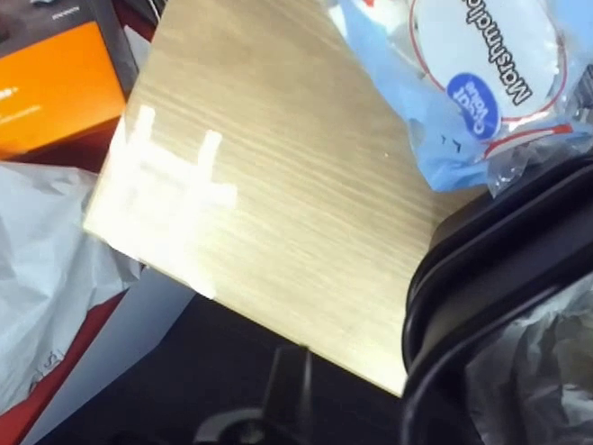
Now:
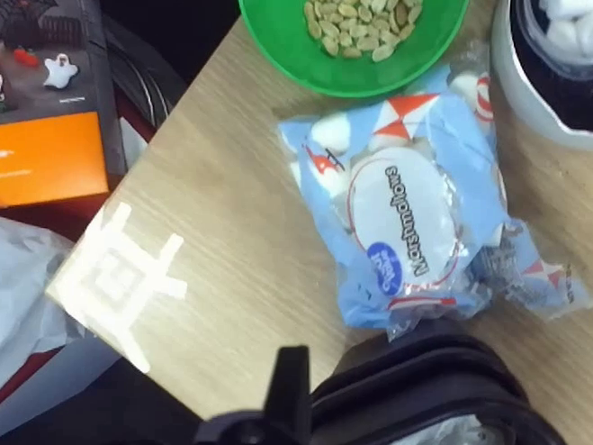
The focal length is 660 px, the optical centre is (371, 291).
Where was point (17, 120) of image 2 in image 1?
[13, 50]
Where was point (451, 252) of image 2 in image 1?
[556, 65]
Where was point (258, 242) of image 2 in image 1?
[308, 120]
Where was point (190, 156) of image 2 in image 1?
[207, 32]
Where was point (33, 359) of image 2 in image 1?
[95, 312]
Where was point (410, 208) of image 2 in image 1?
[494, 20]
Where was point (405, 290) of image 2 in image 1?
[504, 127]
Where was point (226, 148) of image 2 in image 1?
[247, 11]
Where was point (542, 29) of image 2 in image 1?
out of view
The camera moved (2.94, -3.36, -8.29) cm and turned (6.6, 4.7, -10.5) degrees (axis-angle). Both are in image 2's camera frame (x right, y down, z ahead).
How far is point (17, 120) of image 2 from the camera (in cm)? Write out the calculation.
Same point in image 1: (13, 50)
Lens distortion: small
Corrected for the turn = (13, 50) rotated by (-6.6, -4.7, 10.5) degrees = (1, 58)
Disparity in y = 58 - 120 = -62 px
Pixels from centre = 58 - 291 = -233 px
Depth = (focal length * move down - pixels from centre * move ahead) / disparity = (660 * (-3.36) - (-233) * (-8.29)) / (-62) = (-2217.6 - 1931.57) / (-62) = -4149.17 / (-62) = 66.9 cm
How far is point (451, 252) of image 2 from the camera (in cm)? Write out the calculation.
Same point in image 1: (556, 65)
Lens distortion: small
Corrected for the turn = (556, 65) rotated by (-6.6, -4.7, 10.5) degrees = (524, 181)
Disparity in x = 524 - 451 = 73 px
Pixels from centre = 524 - 371 = 153 px
Depth = (focal length * move right - pixels from centre * move ahead) / disparity = (660 * 2.94 - 153 * (-8.29)) / 73 = (1940.4 - (-1268.37)) / 73 = 3208.77 / 73 = 44.0 cm
